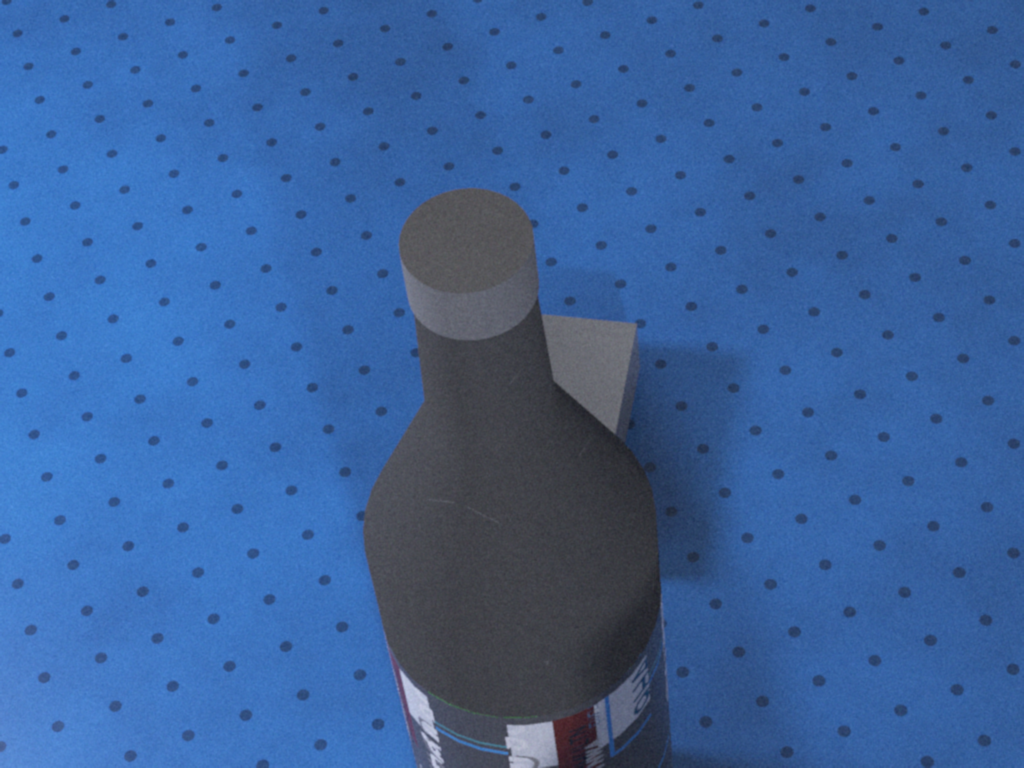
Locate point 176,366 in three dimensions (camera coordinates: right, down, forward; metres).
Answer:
(-0.123, -0.006, 0.919)

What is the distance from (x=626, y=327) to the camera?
0.880 metres

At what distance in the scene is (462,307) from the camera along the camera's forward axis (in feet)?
1.799

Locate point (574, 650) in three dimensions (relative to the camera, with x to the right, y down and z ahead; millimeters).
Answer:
(16, 67, 631)

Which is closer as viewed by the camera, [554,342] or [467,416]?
[467,416]

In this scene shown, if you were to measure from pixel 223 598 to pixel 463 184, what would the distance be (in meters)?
0.198

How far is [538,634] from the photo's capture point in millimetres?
622

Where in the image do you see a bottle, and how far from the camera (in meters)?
(511, 527), 0.605 meters

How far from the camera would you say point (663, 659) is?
2.269 ft

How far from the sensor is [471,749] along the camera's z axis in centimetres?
67.4

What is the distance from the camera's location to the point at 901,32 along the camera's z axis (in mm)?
987

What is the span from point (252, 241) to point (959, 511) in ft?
0.940

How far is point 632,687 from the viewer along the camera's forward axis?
26.28 inches

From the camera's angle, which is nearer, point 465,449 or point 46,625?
point 465,449

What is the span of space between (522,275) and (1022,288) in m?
0.403

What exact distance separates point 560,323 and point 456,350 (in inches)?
12.68

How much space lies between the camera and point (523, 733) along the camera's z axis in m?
0.660

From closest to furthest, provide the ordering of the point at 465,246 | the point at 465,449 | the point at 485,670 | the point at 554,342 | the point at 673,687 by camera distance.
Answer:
the point at 465,246
the point at 465,449
the point at 485,670
the point at 673,687
the point at 554,342
